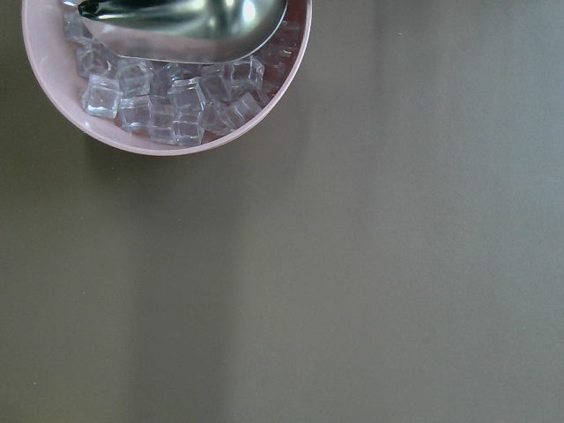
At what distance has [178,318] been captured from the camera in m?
0.37

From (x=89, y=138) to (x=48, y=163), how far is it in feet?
0.14

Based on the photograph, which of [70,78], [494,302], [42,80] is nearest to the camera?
[42,80]

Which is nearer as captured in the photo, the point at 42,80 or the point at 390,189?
the point at 42,80

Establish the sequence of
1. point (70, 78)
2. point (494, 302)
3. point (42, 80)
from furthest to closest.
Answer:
point (494, 302)
point (70, 78)
point (42, 80)

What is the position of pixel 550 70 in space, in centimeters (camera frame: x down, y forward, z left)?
(-12.5, 36.3, -23.9)

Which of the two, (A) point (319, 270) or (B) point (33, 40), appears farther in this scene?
(A) point (319, 270)

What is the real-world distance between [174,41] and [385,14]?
0.648 feet

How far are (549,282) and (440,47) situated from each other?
23.1 centimetres

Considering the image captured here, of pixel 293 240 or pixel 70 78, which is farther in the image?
pixel 293 240

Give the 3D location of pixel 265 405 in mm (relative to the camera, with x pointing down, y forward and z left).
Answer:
(175, 365, 16)

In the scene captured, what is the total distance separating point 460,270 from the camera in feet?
1.19

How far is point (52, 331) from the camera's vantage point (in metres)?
0.37

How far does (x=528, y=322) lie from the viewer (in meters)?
0.36

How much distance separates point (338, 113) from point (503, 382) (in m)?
0.28

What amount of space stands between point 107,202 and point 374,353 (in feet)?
0.91

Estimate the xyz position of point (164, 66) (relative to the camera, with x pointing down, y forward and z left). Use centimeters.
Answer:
(-11.1, 31.4, 9.1)

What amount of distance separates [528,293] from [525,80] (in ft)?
0.62

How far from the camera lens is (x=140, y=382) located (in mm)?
369

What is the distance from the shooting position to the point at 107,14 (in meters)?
0.28

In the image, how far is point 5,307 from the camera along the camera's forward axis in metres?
0.37

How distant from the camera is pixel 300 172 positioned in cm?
36.8

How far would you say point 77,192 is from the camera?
374mm
